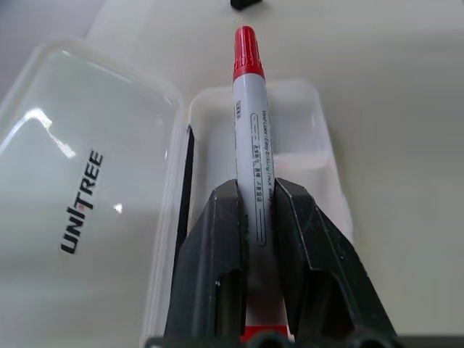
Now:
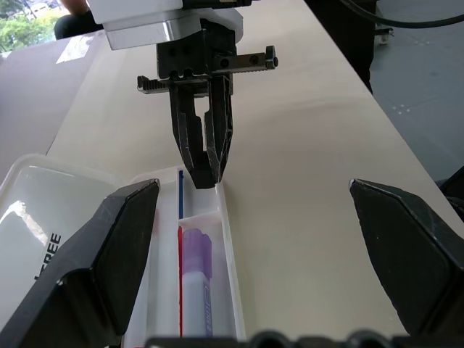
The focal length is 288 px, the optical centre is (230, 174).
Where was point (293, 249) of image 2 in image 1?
[431, 224]
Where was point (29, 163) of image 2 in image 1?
[62, 48]
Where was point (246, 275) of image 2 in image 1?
[362, 250]
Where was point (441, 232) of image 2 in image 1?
on the gripper
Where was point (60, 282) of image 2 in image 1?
on the gripper
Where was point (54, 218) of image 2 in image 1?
[93, 131]
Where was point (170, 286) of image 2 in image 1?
hidden
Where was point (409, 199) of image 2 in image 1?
on the gripper
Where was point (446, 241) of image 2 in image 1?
on the gripper
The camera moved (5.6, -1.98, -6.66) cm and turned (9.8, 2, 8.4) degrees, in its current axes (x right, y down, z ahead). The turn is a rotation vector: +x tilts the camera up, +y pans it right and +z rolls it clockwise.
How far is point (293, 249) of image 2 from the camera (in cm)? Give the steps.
Same point in image 1: (431, 224)
Lens distortion: small
With the camera's turn undone = (431, 224) rotated by (-9.8, -2, -8.4) degrees = (432, 244)
Parallax in x = 432 - 293 = 139 px
Pixels from centre = 432 - 230 = 202 px
Depth = (focal length × move right - pixels from centre × move ahead) / parallax = (288 × 5.6 - 202 × (-6.66)) / 139 = (1612.8 - (-1345.32)) / 139 = 2958.12 / 139 = 21.3 cm
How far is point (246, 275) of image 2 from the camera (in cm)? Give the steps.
Same point in image 1: (362, 250)
Lens distortion: small
With the camera's turn undone = (362, 250) rotated by (-9.8, -2, -8.4) degrees = (371, 283)
Parallax in x = 371 - 246 = 125 px
Pixels from centre = 371 - 230 = 141 px
Depth = (focal length × move right - pixels from centre × move ahead) / parallax = (288 × 5.6 - 141 × (-6.66)) / 125 = (1612.8 - (-939.06)) / 125 = 2551.86 / 125 = 20.4 cm
